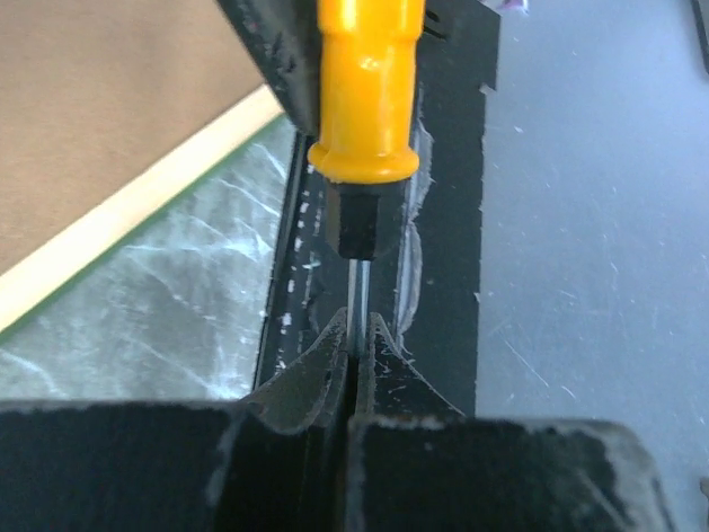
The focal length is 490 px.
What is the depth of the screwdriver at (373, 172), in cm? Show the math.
Actual size: about 1.6 cm
Edges: (318, 170), (412, 174)
Apparent size = sqrt((412 - 318)^2 + (174 - 170)^2) = 94 px
Depth = focal length * actual size / apparent size = 490 * 1.6 / 94 = 8.3 cm
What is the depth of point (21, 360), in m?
0.182
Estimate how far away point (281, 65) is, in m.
0.075
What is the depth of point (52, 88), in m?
0.194
